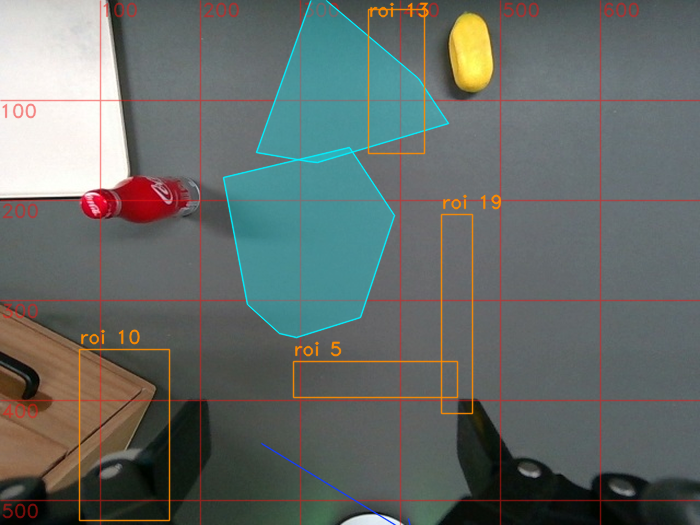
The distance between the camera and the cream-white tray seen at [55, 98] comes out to 54.3 centimeters.
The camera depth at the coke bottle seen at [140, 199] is 44.2 centimeters.
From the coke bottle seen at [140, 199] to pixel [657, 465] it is 80.7 centimeters.
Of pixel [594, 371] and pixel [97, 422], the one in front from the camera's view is pixel [97, 422].
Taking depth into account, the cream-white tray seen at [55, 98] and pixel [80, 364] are 35.3 centimeters apart.
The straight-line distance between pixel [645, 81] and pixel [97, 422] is 80.0 centimeters.
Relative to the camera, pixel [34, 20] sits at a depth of 52.4 centimeters.
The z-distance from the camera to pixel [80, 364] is 56.7 centimeters.
